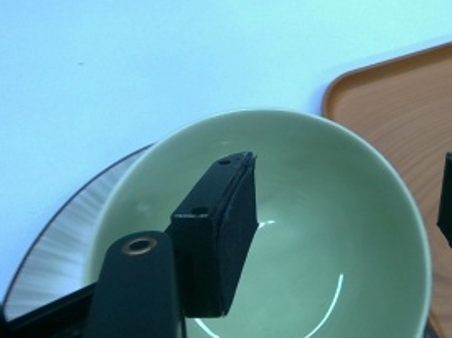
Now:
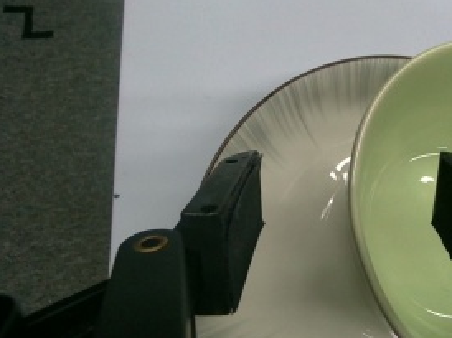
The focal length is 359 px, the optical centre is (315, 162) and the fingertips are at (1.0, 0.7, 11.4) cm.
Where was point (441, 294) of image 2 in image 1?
[262, 333]
